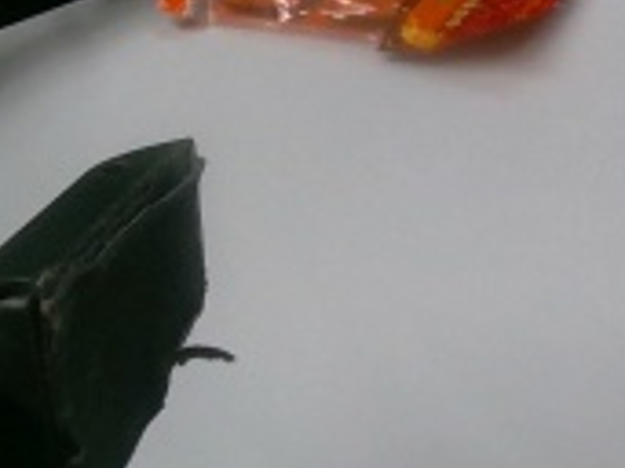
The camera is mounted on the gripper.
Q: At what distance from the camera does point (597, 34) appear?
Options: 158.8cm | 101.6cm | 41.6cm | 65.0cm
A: 41.6cm
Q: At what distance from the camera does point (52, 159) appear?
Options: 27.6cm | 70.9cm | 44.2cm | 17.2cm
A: 44.2cm
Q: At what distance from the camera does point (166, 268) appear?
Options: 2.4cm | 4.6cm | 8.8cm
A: 8.8cm
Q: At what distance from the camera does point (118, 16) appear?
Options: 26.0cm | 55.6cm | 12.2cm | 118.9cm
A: 55.6cm
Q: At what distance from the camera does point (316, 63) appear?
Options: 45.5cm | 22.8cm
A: 45.5cm
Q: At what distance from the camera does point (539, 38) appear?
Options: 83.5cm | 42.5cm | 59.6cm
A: 42.5cm
